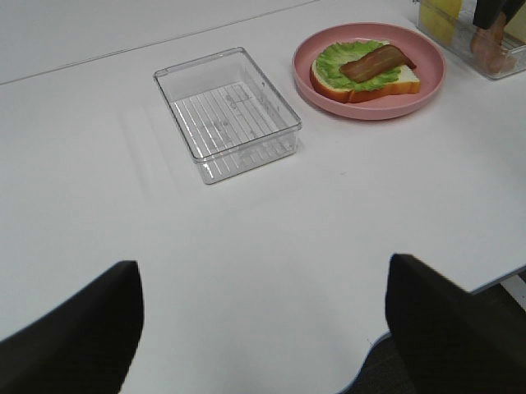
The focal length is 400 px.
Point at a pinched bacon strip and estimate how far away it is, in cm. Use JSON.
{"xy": [386, 57], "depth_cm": 56.2}
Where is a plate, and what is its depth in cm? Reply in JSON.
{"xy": [419, 48], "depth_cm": 60.0}
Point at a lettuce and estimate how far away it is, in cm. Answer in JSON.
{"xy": [339, 53], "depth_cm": 59.2}
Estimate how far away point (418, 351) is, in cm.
10.1
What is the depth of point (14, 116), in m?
0.57
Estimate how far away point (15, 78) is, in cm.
63.9
